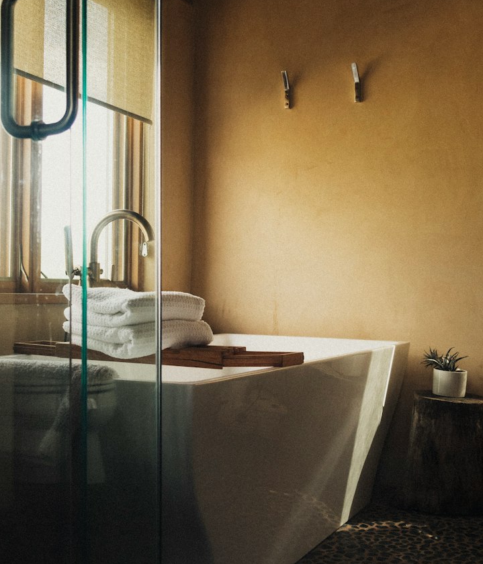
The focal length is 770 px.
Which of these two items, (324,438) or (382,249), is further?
(382,249)

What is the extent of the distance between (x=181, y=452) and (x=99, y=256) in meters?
0.59

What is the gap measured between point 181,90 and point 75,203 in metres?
2.52

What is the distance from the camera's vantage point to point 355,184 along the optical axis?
126 inches

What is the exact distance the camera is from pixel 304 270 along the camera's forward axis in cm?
331

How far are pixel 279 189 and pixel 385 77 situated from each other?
0.65 metres

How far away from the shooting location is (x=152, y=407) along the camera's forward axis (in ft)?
4.21

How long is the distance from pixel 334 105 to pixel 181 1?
891 mm

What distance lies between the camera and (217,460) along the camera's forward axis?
5.50 ft

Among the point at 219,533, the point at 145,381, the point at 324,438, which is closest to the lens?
the point at 145,381

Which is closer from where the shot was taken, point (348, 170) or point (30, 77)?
point (30, 77)

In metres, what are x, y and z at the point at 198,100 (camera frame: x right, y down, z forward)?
(-0.20, -0.85, 3.55)

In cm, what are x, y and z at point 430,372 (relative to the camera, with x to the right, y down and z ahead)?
(74, 35, 306)

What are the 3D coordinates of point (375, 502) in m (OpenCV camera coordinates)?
(0.49, 0.81, 2.93)

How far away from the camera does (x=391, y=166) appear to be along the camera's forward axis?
3141mm

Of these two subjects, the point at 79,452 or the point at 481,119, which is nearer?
the point at 79,452

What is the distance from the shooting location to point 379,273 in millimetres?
3165

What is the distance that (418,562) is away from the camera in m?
2.24

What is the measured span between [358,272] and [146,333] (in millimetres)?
2026

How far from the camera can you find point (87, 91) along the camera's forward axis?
106 cm

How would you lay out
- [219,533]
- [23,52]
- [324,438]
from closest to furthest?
[23,52] < [219,533] < [324,438]

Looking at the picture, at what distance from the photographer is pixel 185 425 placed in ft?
5.15

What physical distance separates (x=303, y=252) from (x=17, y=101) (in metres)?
2.38
